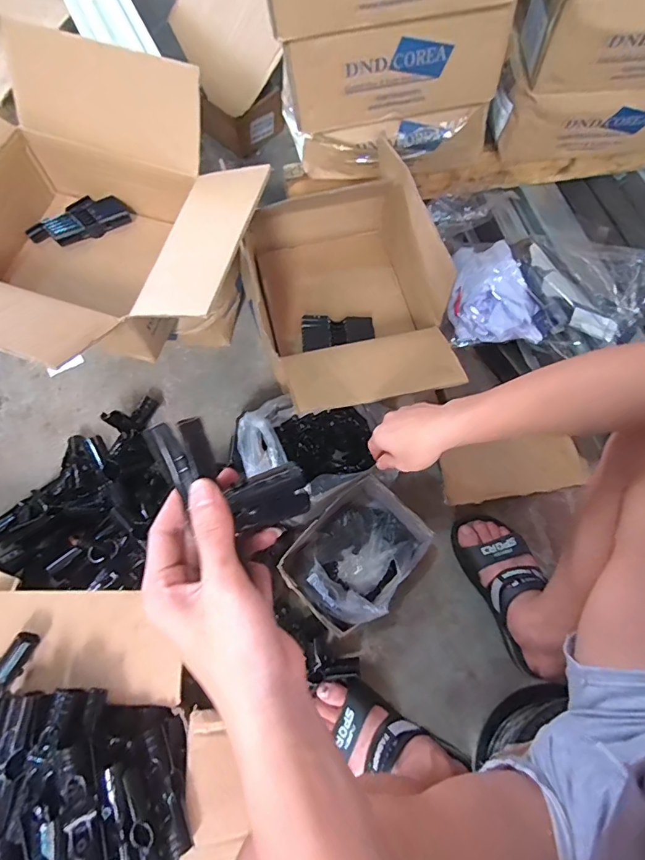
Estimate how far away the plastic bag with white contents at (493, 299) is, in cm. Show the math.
Endpoints: (499, 240), (499, 343)
Physical size ~ 18.8 cm
Size in the image = 343 - 240 = 103 px
Focal length ~ 460 px
Depth = focal length * physical size / size in the image = 460 * 18.8 / 103 = 84.0 cm
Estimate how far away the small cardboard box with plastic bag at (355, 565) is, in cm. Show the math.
Endpoints: (309, 608), (409, 508)
Physical size ~ 22.3 cm
Size in the image = sqrt((409 - 309)**2 + (608 - 508)**2) = 141 px
Depth = focal length * physical size / size in the image = 460 * 22.3 / 141 = 72.8 cm
